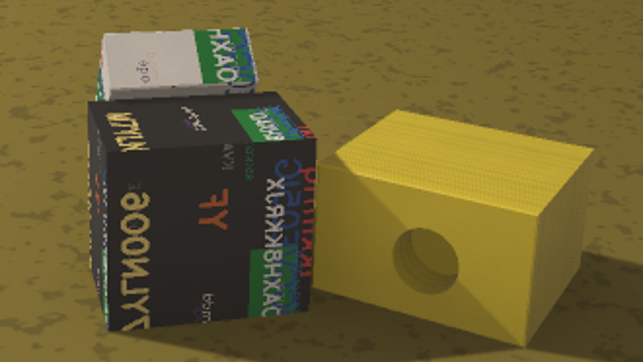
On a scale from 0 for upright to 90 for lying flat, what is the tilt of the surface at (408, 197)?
1 deg

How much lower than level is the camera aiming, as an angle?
22 deg

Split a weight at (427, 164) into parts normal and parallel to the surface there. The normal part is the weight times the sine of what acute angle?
90 deg

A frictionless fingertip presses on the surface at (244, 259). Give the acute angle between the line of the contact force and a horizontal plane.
0 deg

